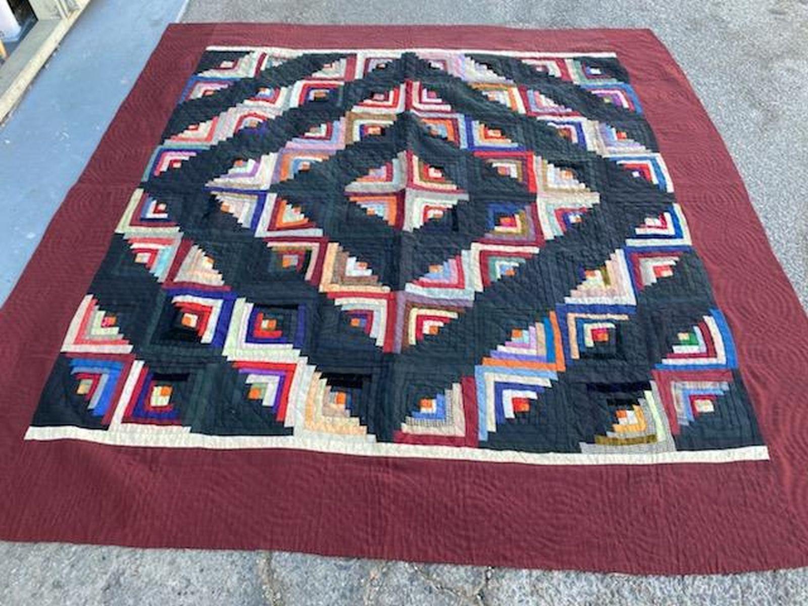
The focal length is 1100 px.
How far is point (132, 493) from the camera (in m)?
2.38
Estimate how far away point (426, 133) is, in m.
3.12
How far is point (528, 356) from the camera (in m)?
2.58
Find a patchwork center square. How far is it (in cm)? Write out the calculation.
Location: (406, 273)
Edge pixels: (100, 267), (705, 279)
Size in the image = sqrt((705 - 100)^2 + (279 - 267)^2) = 605 px
Real size: about 150.0 cm
Distance from the camera = focal length * real size / size in the image = 1100 * 150.0 / 605 = 272.7 cm
